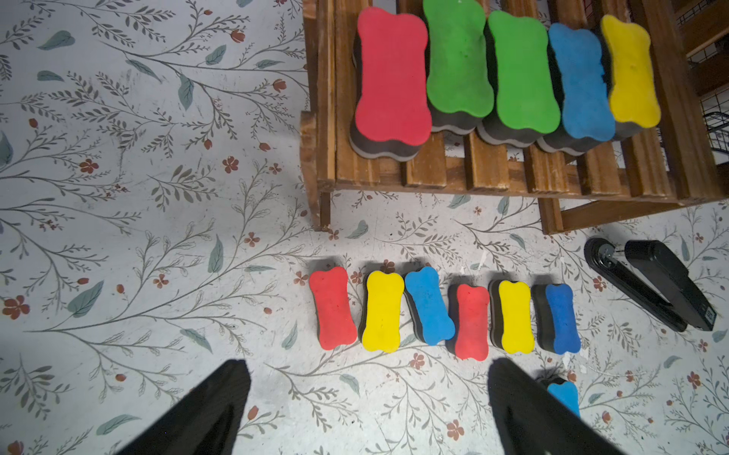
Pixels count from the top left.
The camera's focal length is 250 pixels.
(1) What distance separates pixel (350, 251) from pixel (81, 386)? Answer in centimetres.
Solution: 25.4 cm
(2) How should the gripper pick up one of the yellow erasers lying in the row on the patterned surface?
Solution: Grip it across its narrow middle
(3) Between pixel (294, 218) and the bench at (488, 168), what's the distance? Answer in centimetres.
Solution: 19.2 cm
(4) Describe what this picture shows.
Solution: Colorful wavy-edged erasers sit on a slatted wooden rack and on a white floral-patterned surface, with a black stapler to the right and dark gripper fingers at the bottom.
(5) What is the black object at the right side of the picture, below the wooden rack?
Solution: A black stapler
